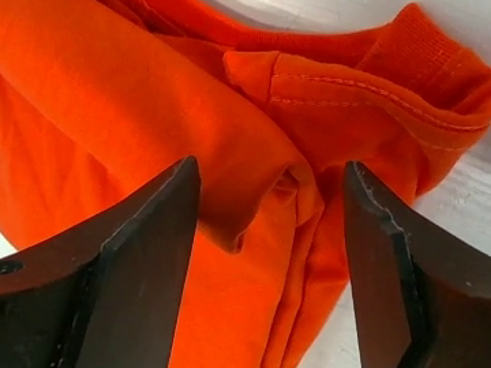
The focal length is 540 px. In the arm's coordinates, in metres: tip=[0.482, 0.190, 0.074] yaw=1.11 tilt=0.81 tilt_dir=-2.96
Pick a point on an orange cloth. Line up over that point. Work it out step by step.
Orange cloth: pixel (90, 74)
Going straight down, the gripper lands at: (281, 165)
Gap right in the image ≈ -0.072 m
Gap up in the image ≈ 0.020 m
Image right, in the arm's axes = (cos(yaw), sin(yaw)) = (cos(1.11), sin(1.11)) = (0.445, 0.896)
Image up, in the arm's axes = (-sin(yaw), cos(yaw)) = (-0.896, 0.445)
Move = gap right × image right + gap up × image up = -0.072 × (0.445, 0.896) + 0.020 × (-0.896, 0.445) = (-0.050, -0.056) m
Goal = tip + move = (0.482, 0.190) + (-0.050, -0.056) = (0.432, 0.134) m
Distance to move = √((-0.050)² + (-0.056)²) = 0.075 m
Lined up before the move (within 0.02 m)? 0.075 ≥ 0.02, so no
